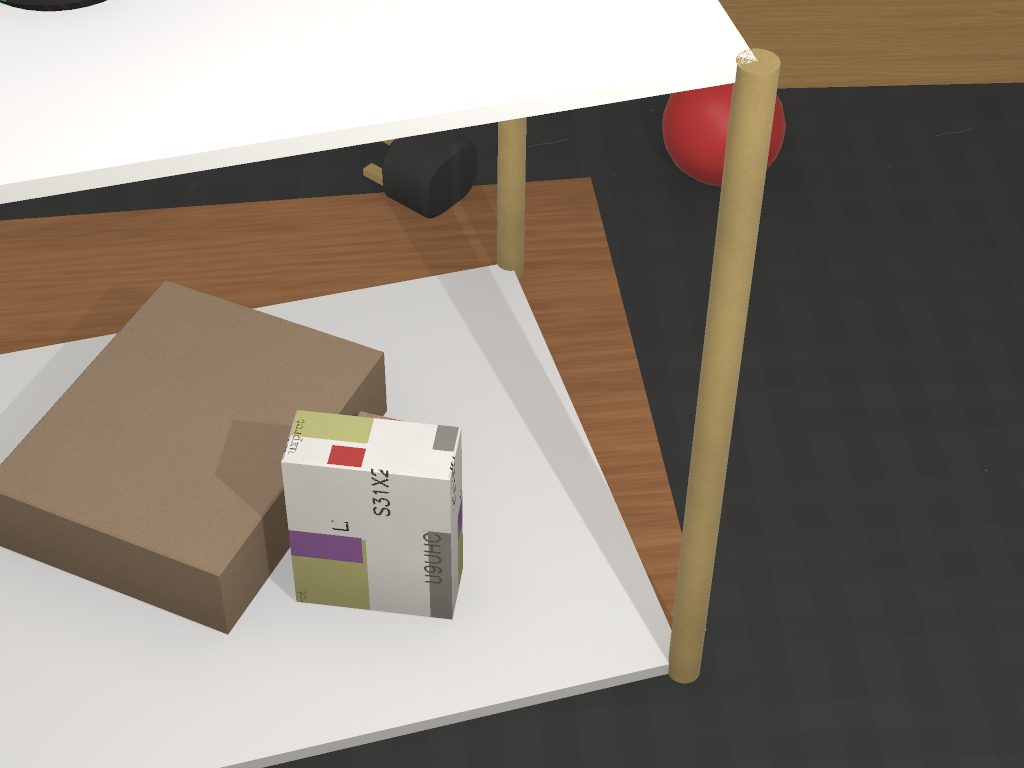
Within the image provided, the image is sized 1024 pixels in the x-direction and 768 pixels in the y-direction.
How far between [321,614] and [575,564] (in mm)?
104

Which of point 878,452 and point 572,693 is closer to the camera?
point 572,693

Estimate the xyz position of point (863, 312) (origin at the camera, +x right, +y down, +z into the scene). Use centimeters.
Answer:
(16.4, -3.3, 88.2)

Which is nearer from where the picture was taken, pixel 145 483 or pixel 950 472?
pixel 145 483

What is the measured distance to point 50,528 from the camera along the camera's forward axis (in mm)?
739

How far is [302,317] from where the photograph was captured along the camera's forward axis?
0.865m

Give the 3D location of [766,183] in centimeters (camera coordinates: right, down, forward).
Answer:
(12.8, -10.1, 94.9)

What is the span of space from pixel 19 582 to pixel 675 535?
0.873 ft

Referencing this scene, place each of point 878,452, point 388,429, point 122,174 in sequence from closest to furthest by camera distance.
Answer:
point 122,174, point 388,429, point 878,452

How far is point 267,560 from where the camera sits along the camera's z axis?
748 mm

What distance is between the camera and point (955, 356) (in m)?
0.861

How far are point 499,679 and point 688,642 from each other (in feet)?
0.242

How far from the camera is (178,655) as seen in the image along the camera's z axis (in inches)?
28.65

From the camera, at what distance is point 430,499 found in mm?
693

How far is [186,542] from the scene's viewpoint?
2.362 feet

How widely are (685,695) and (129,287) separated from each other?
338mm

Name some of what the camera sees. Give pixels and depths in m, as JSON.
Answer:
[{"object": "box", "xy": [375, 513], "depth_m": 0.702}]

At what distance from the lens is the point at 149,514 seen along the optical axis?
0.730 metres
